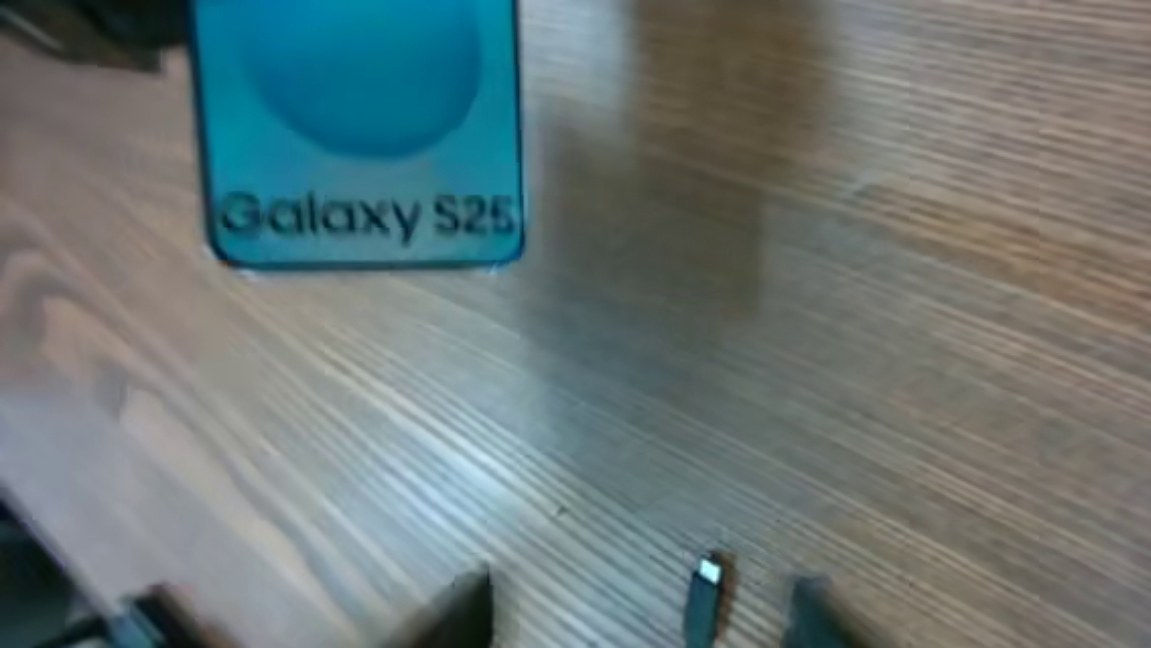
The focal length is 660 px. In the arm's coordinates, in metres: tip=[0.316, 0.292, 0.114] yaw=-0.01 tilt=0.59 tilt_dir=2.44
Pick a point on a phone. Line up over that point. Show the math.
Phone: at (358, 92)
Spot straight below the gripper: (829, 453)
Error right in the image ≈ -0.083 m
Error up in the image ≈ 0.092 m
Image right, in the arm's axes = (cos(yaw), sin(yaw)) = (cos(-0.01), sin(-0.01)) = (1.000, -0.010)
Image up, in the arm's axes = (-sin(yaw), cos(yaw)) = (0.010, 1.000)
Move = error right × image right + error up × image up = -0.083 × (1.000, -0.010) + 0.092 × (0.010, 1.000) = (-0.082, 0.093) m
New position = tip + move = (0.316, 0.292) + (-0.082, 0.093) = (0.234, 0.385) m
Distance to move = √((-0.082)² + 0.093²) = 0.124 m
Lined up to begin with (within 0.02 m)? 0.124 ≥ 0.02, so no
